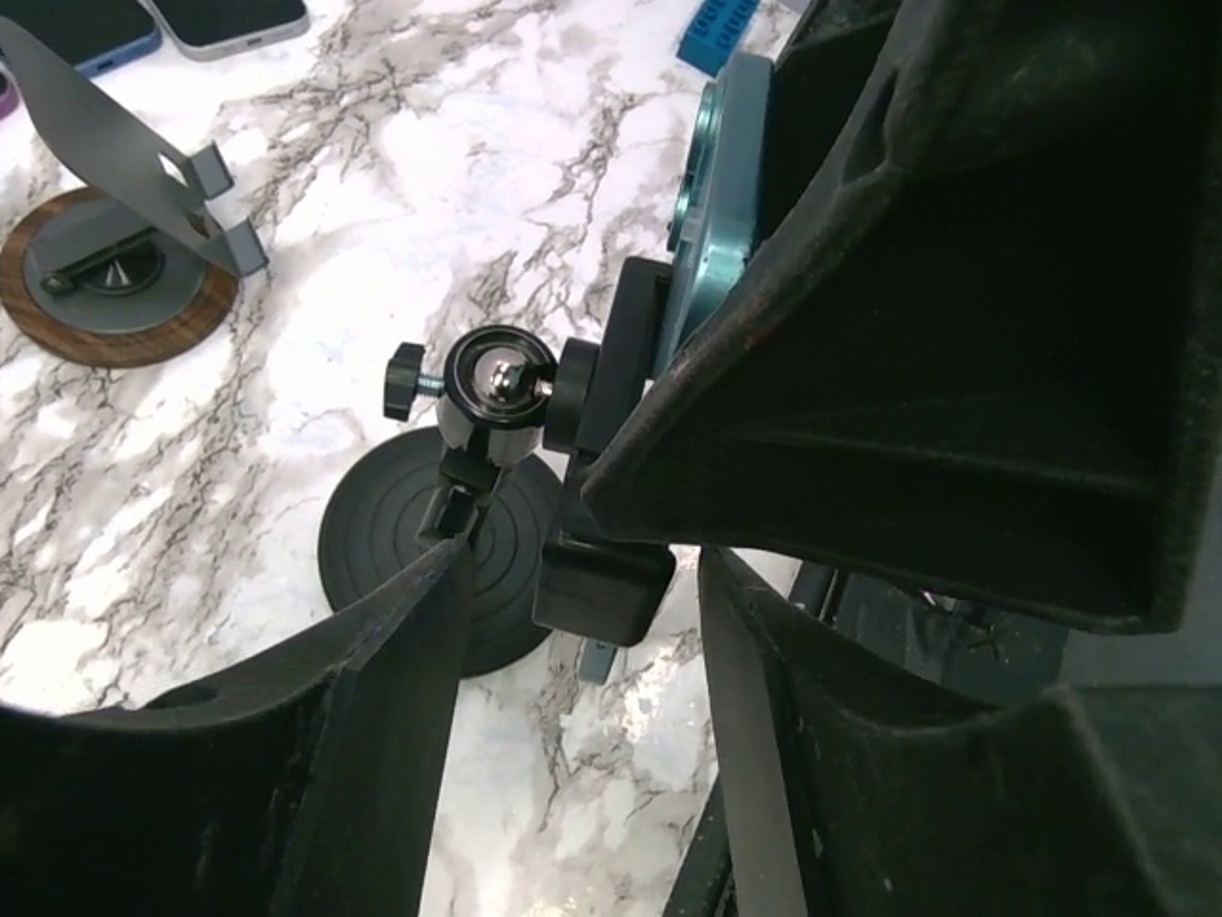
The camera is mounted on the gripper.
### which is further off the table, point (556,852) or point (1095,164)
Point (1095,164)

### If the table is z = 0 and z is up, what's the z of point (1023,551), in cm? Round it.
26cm

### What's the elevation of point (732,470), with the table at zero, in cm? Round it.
24cm

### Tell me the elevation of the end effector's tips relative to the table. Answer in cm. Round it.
19cm

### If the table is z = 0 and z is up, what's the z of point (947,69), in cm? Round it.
30cm

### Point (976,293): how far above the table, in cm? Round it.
28cm

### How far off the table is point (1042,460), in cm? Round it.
27cm

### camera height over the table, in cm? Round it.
33cm

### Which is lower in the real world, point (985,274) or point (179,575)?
Point (179,575)

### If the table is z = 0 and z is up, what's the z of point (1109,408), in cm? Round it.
28cm

